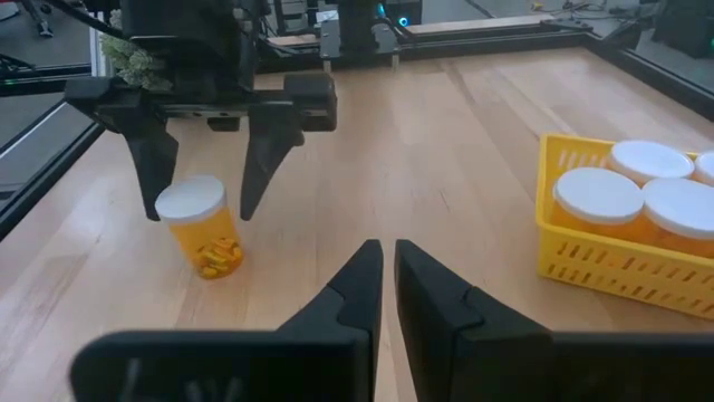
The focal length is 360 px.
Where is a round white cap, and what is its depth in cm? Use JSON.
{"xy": [192, 199], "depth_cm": 23.7}
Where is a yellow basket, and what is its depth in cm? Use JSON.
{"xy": [648, 274], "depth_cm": 20.7}
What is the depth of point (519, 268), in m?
0.26
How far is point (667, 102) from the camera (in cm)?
43.1
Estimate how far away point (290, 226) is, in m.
0.31
